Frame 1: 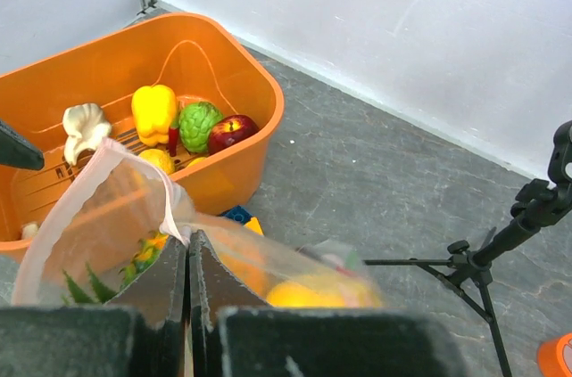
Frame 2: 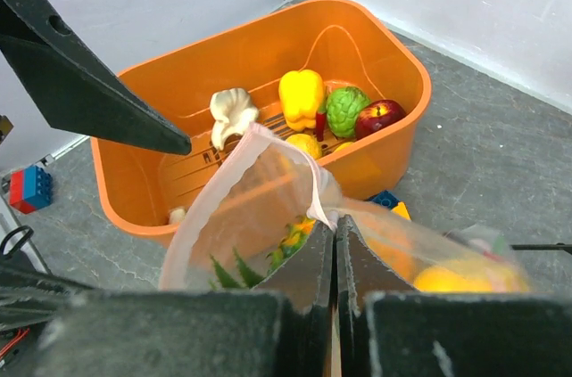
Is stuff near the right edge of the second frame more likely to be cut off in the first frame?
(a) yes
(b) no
b
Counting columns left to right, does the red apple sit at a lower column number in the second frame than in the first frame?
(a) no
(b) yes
a
